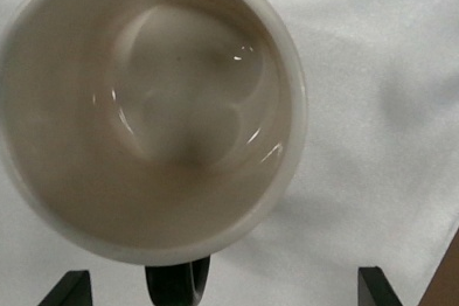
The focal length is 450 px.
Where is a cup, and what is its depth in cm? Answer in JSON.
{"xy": [148, 97], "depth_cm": 21.3}
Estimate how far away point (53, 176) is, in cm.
15.3
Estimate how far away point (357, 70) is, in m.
0.211
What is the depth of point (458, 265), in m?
0.224
